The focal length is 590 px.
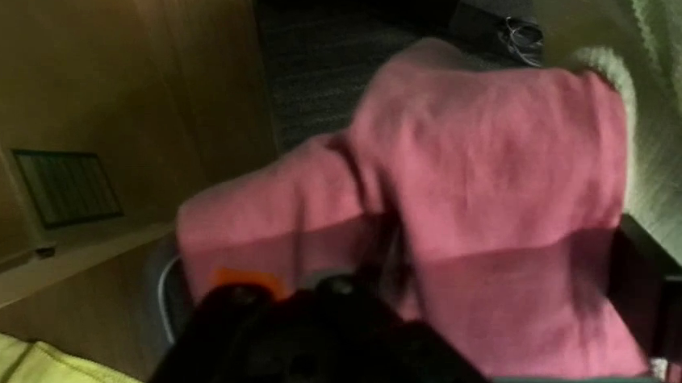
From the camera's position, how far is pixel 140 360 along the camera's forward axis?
1.746ft

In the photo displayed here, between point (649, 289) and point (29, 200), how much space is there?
0.241 m

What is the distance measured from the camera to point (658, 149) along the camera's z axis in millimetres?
145

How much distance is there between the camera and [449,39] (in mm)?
1197

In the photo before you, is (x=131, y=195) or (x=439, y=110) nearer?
(x=439, y=110)

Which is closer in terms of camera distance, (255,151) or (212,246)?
(212,246)

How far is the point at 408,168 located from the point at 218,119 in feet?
1.273

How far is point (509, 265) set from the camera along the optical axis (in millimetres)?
156

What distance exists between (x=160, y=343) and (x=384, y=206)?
0.260 feet

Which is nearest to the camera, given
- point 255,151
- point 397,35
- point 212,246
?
point 212,246

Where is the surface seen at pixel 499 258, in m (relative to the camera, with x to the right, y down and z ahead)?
(0.042, 0.018, 0.156)

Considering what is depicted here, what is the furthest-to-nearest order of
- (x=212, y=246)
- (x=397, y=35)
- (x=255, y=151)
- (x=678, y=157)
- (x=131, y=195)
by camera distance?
(x=397, y=35) > (x=255, y=151) > (x=131, y=195) > (x=212, y=246) > (x=678, y=157)

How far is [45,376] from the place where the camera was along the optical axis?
51.9 cm

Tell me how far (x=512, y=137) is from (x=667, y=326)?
5.8 centimetres

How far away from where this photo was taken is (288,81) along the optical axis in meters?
1.241

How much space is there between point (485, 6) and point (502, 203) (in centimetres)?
109.1

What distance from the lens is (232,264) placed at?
0.167 meters

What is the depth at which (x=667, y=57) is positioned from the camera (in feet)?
0.480

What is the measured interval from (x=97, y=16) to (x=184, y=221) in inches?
12.16

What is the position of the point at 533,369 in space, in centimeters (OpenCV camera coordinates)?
(5.5, 5.1, 16.7)

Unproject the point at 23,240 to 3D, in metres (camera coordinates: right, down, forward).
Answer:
(-0.131, 0.020, 0.259)

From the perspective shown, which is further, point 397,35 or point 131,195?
point 397,35

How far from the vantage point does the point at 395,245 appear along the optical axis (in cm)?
16.4
